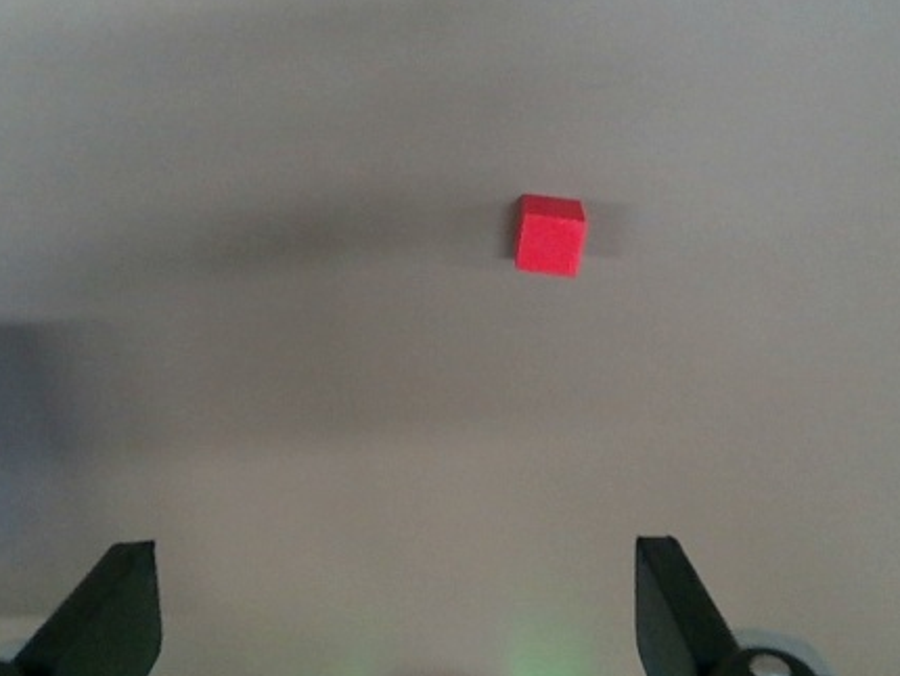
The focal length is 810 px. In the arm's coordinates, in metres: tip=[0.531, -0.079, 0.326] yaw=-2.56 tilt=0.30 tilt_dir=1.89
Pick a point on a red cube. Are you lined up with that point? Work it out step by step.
Red cube: pixel (547, 237)
Going straight down, the gripper lands at: (469, 138)
Error right in the picture: about 0.046 m
Error up in the picture: about -0.049 m
Picture right, in the arm's axes = (cos(yaw), sin(yaw)) = (cos(-2.56), sin(-2.56)) = (-0.836, -0.549)
Picture up, in the arm's axes = (-sin(yaw), cos(yaw)) = (0.549, -0.836)
Move = error right * picture right + error up * picture up = 0.046 * (-0.836, -0.549) + (-0.049) * (0.549, -0.836) = (-0.065, 0.016) m
Goal = tip + move = (0.531, -0.079) + (-0.065, 0.016) = (0.466, -0.063) m
Length of the move = sqrt((-0.065)^2 + 0.016^2) = 0.067 m
Lined up (within 0.02 m)? 0.067 >= 0.02, so no
